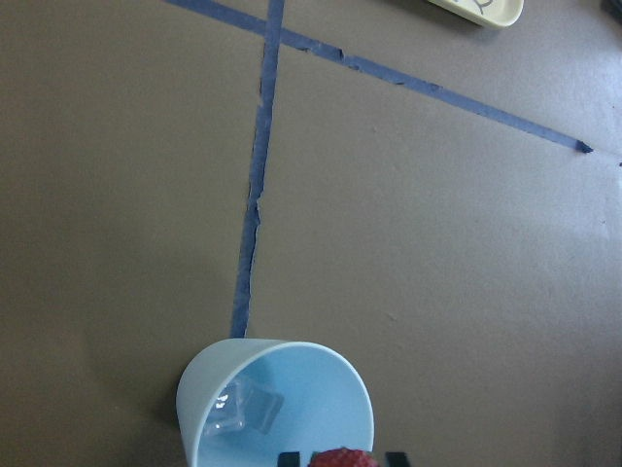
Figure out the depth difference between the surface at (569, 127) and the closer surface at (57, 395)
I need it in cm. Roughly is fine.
20

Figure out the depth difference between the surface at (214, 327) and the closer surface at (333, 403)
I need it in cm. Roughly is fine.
4

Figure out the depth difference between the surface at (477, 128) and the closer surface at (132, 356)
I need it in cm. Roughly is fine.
12

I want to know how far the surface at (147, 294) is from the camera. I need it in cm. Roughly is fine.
23

